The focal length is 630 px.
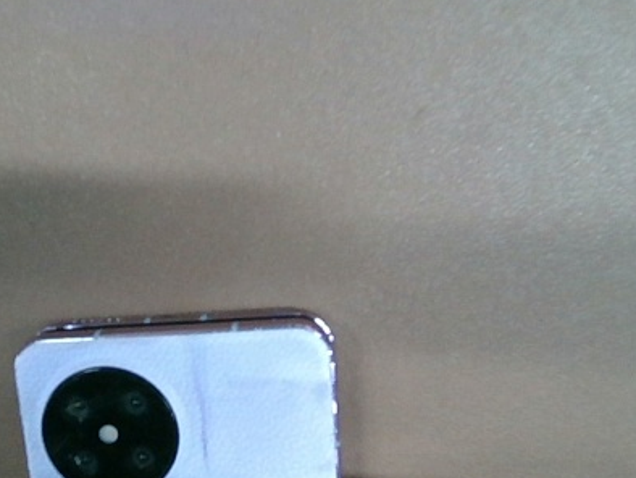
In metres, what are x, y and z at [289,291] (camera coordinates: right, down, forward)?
(-0.007, 0.012, 0.147)

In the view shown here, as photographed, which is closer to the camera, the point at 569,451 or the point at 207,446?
the point at 207,446

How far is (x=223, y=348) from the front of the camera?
0.432 feet

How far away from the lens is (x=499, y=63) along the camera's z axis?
0.472ft

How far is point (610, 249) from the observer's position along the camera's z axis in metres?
0.148

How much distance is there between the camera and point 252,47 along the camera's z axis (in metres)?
0.141

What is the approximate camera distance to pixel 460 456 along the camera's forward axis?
0.153 meters

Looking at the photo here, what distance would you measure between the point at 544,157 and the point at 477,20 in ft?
0.110

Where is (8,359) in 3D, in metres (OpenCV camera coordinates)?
(-0.076, 0.029, 0.145)

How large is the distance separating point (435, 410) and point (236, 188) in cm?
7.2

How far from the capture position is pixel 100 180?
0.142m

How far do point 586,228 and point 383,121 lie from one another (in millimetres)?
52

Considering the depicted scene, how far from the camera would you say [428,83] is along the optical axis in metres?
0.143

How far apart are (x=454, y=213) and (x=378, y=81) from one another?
0.112ft

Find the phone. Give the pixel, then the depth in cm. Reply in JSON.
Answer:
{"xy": [220, 436], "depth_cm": 13.3}

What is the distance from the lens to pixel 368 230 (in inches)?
5.75
